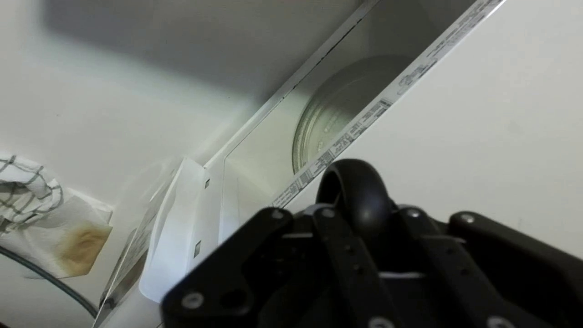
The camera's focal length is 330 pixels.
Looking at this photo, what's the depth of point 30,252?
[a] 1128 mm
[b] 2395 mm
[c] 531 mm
c
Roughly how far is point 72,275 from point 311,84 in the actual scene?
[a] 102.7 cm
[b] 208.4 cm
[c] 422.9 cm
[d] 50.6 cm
d
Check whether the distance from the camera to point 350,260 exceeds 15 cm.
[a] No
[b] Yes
a
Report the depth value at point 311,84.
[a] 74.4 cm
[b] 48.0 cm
b
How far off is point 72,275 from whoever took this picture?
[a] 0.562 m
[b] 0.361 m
a
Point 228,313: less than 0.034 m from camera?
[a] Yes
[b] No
b
